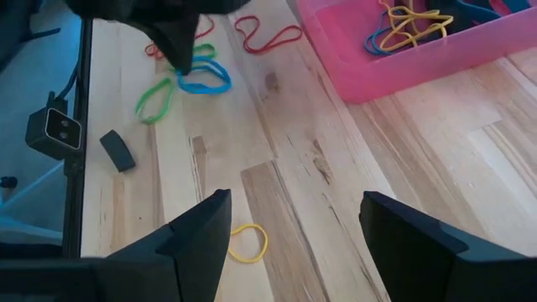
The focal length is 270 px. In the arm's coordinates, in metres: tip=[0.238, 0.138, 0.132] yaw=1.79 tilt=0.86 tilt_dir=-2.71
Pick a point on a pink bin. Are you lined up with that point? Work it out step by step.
Pink bin: at (367, 75)
Spot straight below the gripper: (326, 249)
Gap right in the image ≈ 0.054 m
Gap up in the image ≈ 0.144 m
Image right, in the arm's axes = (cos(yaw), sin(yaw)) = (cos(1.79), sin(1.79)) = (-0.217, 0.976)
Image up, in the arm's axes = (-sin(yaw), cos(yaw)) = (-0.976, -0.217)
Move = gap right × image right + gap up × image up = 0.054 × (-0.217, 0.976) + 0.144 × (-0.976, -0.217) = (-0.152, 0.021) m
Goal = tip + move = (0.238, 0.138) + (-0.152, 0.021) = (0.086, 0.159) m
Distance to move = √((-0.152)² + 0.021²) = 0.153 m
Lined up (within 0.02 m)? 0.153 ≥ 0.02, so no
